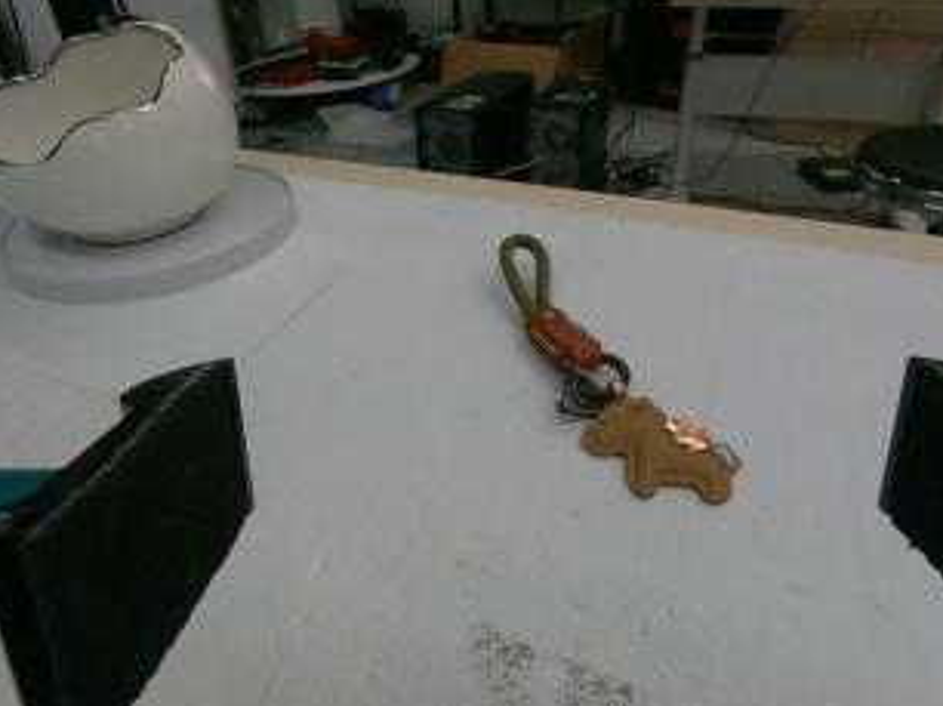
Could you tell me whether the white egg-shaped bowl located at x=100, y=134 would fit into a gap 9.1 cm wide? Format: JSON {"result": false}
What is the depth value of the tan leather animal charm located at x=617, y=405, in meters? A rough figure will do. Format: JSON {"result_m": 0.27}
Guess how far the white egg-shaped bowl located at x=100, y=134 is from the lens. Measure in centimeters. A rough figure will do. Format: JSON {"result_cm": 32}
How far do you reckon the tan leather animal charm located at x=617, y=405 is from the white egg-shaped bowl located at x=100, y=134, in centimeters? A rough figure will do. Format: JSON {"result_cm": 27}
